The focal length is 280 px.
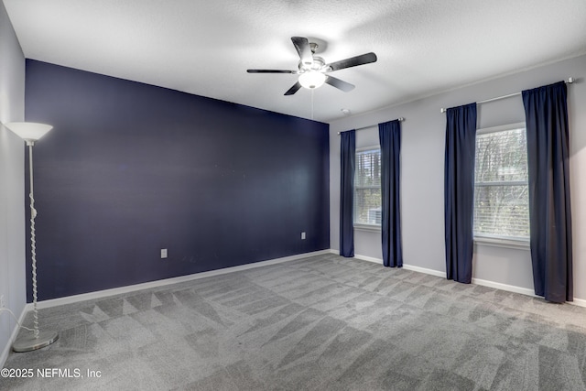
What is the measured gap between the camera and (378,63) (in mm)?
3281

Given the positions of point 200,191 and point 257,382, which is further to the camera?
point 200,191

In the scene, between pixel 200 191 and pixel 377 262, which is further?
pixel 377 262

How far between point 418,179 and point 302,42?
305 centimetres

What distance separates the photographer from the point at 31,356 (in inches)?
85.7

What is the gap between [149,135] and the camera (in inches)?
151

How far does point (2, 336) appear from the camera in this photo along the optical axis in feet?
6.88

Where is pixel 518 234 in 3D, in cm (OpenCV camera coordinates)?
(281, 49, 353)

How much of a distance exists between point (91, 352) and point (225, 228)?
245 centimetres

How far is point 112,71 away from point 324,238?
4.47 metres

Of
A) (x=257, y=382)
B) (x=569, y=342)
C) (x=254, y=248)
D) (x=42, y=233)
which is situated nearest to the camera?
(x=257, y=382)

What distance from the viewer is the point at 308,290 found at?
11.9 ft

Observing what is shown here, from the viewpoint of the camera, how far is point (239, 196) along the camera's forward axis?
15.4 ft

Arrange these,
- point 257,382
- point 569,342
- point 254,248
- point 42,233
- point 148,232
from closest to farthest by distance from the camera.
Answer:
point 257,382, point 569,342, point 42,233, point 148,232, point 254,248

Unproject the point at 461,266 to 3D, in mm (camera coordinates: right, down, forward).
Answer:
(2319, 973, 3916)

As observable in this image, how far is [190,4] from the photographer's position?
223 centimetres

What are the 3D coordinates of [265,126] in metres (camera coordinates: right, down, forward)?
(-0.49, -1.22, 5.03)

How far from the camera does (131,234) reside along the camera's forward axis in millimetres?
3666

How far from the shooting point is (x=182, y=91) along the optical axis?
4074 mm

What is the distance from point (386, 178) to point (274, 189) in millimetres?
1968

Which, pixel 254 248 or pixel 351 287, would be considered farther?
pixel 254 248

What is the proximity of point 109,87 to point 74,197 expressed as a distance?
1407 millimetres

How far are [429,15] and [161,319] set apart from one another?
3.72 meters
